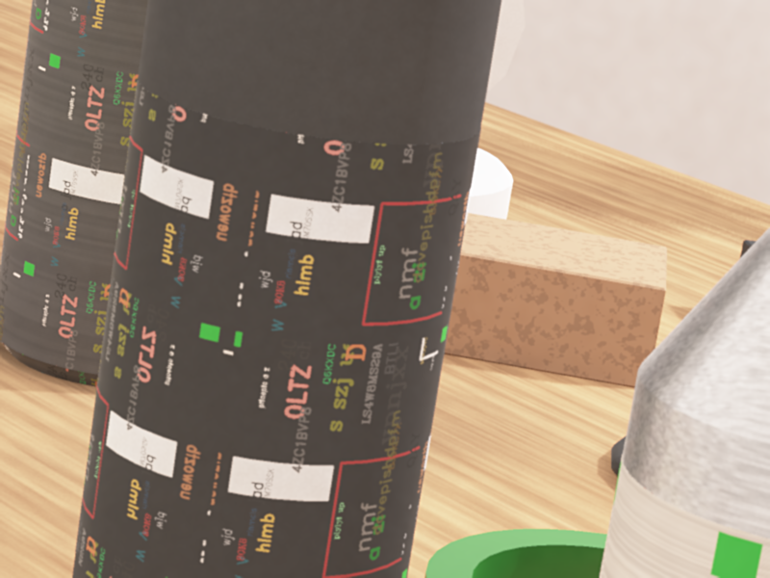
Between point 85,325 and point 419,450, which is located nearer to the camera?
point 419,450

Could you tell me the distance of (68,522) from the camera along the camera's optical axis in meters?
0.757

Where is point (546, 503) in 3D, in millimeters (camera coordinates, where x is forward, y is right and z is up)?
(835, 49, -65)

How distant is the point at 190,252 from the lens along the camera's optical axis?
58.0 centimetres

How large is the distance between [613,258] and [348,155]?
17.02 inches

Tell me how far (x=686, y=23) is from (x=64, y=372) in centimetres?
274.2

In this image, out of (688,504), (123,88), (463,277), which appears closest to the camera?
(688,504)

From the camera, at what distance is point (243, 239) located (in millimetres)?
574

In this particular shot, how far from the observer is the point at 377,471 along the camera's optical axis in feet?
1.959

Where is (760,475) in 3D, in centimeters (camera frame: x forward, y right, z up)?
(50.3, 6.9, -3.4)

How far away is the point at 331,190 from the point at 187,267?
0.118 feet

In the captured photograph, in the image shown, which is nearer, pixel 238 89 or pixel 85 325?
pixel 238 89

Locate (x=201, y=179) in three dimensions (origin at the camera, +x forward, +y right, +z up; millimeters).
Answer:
(576, -38, 23)

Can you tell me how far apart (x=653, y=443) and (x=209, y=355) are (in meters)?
0.109

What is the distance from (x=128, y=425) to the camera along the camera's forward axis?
597mm

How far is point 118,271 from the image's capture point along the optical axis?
601 mm

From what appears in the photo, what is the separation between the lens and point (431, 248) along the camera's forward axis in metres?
0.589

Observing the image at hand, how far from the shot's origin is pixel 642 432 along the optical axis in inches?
20.63

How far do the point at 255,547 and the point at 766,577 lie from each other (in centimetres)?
12.9

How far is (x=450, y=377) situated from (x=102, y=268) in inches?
5.76

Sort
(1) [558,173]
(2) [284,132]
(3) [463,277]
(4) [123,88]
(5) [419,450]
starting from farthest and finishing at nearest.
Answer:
(1) [558,173]
(3) [463,277]
(4) [123,88]
(5) [419,450]
(2) [284,132]

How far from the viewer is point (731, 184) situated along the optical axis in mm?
3564

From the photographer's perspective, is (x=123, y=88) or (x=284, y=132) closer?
(x=284, y=132)
